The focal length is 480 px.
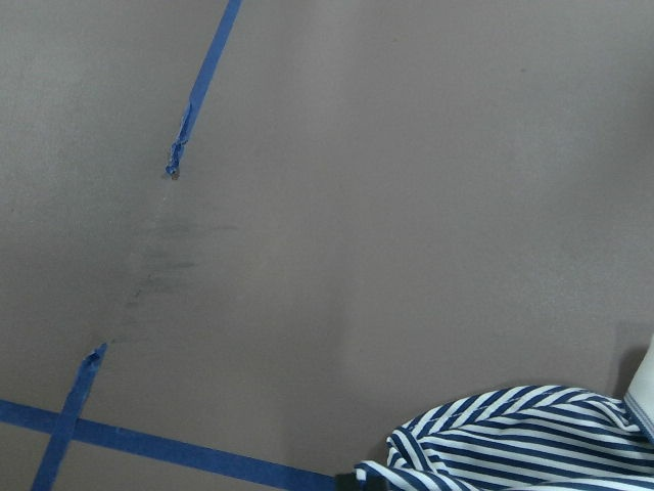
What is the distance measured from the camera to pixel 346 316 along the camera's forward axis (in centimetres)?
25.7

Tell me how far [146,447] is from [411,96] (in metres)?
0.259

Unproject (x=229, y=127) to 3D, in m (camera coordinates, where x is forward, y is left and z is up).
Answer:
(0.306, 0.063, 0.078)

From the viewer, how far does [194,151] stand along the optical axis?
299mm

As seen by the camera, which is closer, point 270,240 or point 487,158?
point 270,240

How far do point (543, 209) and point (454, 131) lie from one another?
7.4cm

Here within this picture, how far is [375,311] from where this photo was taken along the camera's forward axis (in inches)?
10.19

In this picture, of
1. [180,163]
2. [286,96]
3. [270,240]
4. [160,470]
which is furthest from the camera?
[286,96]

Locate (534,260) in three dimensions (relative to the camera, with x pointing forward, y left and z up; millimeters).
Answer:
(271, -118, -7)

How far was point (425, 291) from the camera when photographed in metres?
0.264

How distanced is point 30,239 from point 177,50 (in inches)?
6.29

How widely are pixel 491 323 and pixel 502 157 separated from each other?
0.109 m

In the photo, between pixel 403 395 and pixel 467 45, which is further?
pixel 467 45

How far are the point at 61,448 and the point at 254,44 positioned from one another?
10.77 inches

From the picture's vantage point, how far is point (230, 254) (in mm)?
271

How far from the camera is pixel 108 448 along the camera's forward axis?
231 mm

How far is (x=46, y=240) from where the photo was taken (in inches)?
10.80

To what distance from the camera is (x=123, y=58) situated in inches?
12.94

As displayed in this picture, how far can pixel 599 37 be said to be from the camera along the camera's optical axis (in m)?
0.339

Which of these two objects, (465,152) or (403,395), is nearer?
(403,395)

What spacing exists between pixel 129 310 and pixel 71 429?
6.3cm

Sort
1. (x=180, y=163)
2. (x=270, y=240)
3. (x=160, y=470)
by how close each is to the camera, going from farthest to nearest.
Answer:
(x=180, y=163), (x=270, y=240), (x=160, y=470)

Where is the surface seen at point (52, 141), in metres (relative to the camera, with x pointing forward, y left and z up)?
(0.302, 0.175, 0.068)
